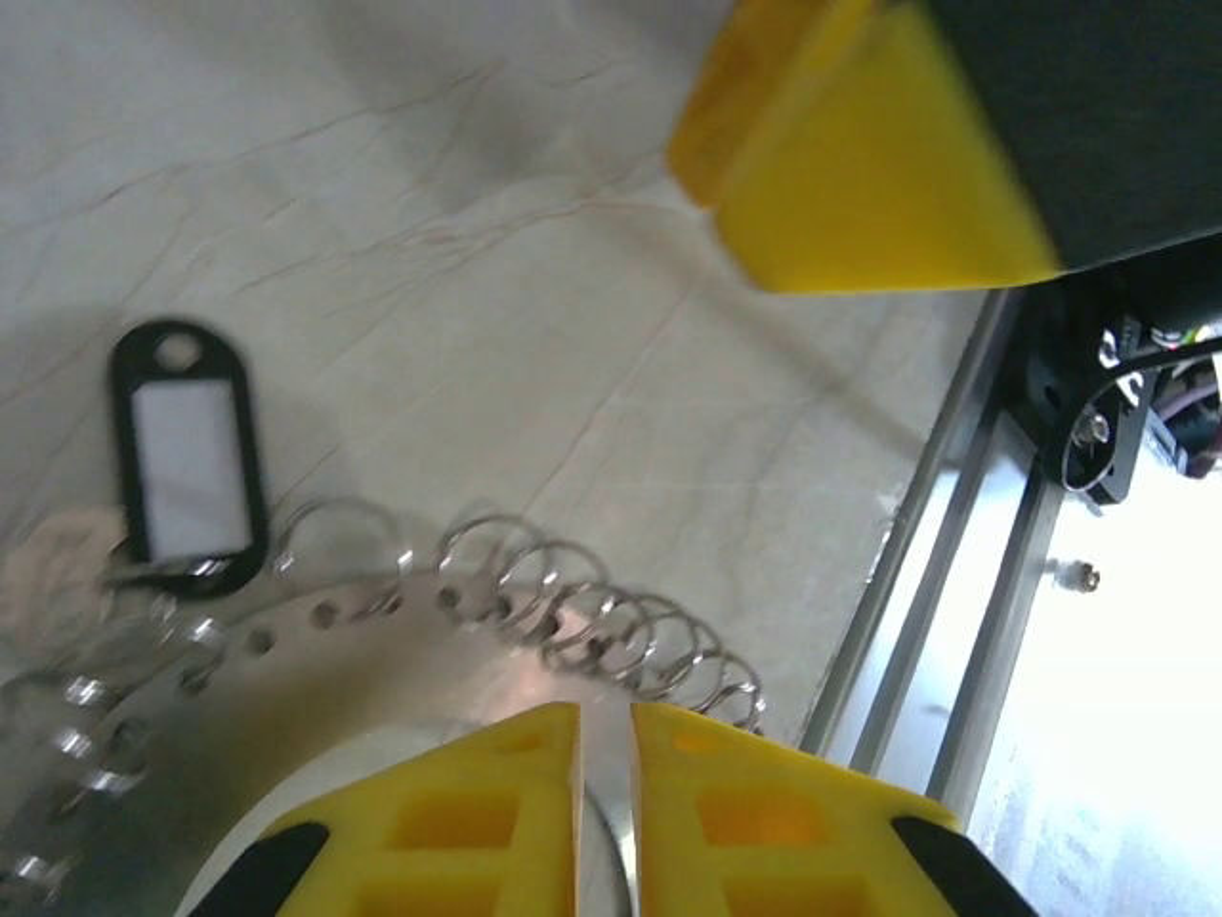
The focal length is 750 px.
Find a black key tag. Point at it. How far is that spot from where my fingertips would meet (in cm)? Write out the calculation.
Where the fingertips would meet: pixel (606, 745), depth ≈ 9.3 cm
Black key tag: pixel (180, 390), depth ≈ 12.7 cm
Forward = object depth - fingertip depth = 12.7 - 9.3 = 3.4 cm
Right of the fingertips ≈ -7.3 cm
Down from the fingertips ≈ -4.7 cm
Distance = sqrt(forward^2 + right^2 + down^2) = sqrt(3.4^2 + (-7.3)^2 + (-4.7)^2) = 9.3 cm
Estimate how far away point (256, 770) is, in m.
0.12
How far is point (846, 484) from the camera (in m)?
0.21
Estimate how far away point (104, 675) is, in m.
0.12
